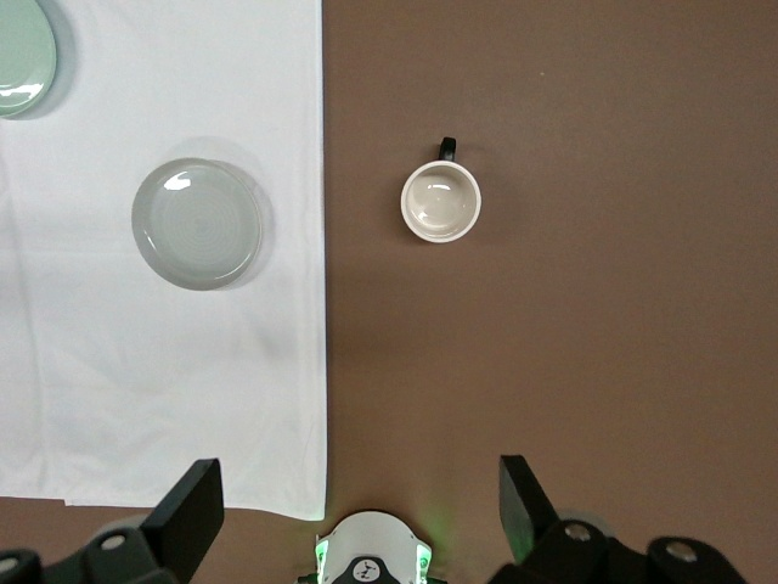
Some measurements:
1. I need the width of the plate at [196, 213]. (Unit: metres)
0.181 m
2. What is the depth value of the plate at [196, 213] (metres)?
0.659 m
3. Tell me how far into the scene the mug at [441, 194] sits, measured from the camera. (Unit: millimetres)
636 mm
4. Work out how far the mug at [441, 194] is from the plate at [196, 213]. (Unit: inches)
13.5 in
